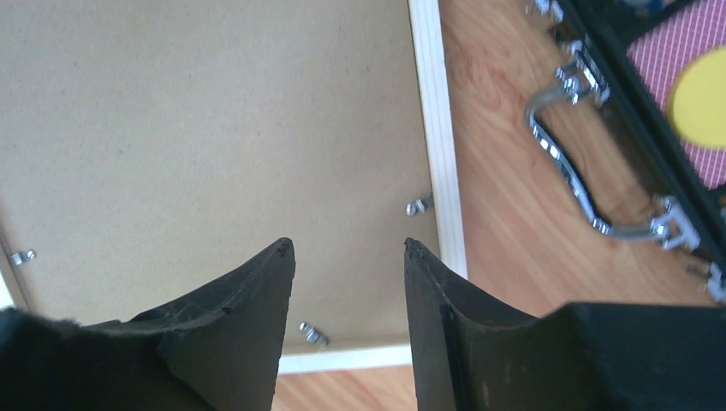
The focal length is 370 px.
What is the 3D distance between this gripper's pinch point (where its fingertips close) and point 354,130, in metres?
0.104

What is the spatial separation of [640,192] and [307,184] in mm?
207

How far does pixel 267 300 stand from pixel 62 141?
236 mm

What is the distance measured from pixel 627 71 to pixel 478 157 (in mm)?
84

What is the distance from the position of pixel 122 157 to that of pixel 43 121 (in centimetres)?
5.9

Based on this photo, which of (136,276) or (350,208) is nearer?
(350,208)

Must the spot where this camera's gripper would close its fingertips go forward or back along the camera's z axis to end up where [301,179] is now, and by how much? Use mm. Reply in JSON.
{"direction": "forward", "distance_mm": 92}

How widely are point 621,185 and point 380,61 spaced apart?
0.542 feet

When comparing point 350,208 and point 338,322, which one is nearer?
point 350,208

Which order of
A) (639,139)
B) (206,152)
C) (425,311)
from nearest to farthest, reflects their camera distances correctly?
(425,311)
(639,139)
(206,152)

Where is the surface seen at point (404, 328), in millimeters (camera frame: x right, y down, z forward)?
(32, 89, 263)

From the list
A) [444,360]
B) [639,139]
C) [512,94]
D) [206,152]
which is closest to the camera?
[444,360]

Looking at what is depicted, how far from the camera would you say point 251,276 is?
0.101 m

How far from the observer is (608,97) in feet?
0.593

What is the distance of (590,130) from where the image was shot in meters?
0.217

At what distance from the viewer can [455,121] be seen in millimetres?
223

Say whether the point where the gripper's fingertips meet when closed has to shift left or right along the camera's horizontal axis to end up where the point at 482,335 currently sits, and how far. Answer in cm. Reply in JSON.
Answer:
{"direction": "right", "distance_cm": 2.3}

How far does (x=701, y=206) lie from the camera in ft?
0.612

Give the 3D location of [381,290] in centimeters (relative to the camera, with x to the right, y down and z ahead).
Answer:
(1.6, 6.1, 25.7)

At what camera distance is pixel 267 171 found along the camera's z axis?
242mm

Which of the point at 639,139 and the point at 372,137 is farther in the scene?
the point at 372,137

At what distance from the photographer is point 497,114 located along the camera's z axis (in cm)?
22.0

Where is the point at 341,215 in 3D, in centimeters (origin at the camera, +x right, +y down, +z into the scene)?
(-1.2, 0.8, 24.5)

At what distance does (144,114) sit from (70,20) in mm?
71

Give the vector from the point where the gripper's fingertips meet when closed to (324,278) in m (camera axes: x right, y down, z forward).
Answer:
(-0.019, 0.035, 0.109)

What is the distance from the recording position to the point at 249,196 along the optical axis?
0.807 ft

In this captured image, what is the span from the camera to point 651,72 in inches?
7.24
